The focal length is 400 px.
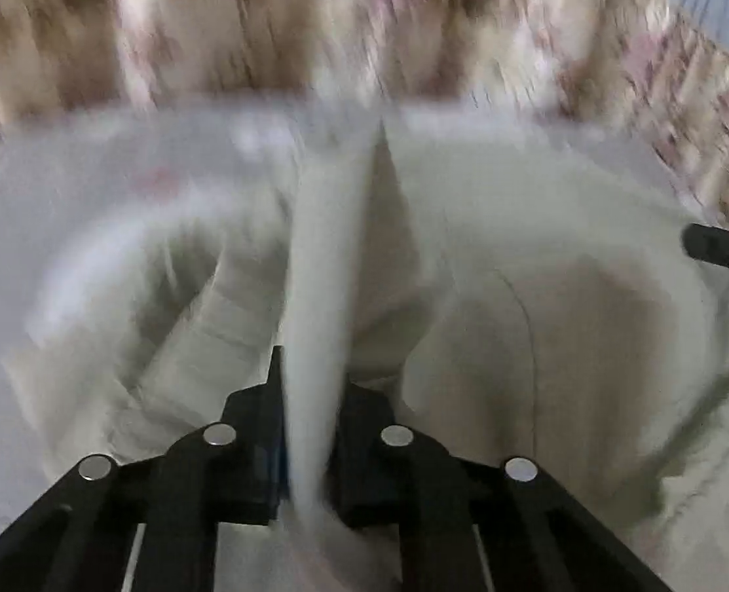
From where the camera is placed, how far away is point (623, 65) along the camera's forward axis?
47.8 centimetres

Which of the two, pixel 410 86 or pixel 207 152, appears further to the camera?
pixel 410 86

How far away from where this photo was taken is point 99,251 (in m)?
0.208

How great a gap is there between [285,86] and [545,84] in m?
0.363

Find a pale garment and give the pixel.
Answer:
(566, 364)

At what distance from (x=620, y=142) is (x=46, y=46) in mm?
752

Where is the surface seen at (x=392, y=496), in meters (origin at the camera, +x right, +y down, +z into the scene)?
(0.006, 0.038, 0.069)

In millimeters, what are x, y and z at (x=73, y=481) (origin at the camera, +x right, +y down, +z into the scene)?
(-52, 36, 55)

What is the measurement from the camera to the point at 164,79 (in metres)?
0.306

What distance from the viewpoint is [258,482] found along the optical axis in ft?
0.228

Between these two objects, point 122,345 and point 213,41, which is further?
point 213,41

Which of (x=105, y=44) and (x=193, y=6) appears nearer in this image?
(x=193, y=6)

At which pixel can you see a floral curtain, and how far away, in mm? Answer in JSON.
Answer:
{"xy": [239, 4], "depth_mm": 314}

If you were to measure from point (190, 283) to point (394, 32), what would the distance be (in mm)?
360

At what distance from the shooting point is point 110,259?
0.205 m

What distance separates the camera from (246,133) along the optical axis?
31.3 centimetres

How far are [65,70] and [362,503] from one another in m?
0.505

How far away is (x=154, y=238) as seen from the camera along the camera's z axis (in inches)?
8.03

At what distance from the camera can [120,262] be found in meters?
0.202
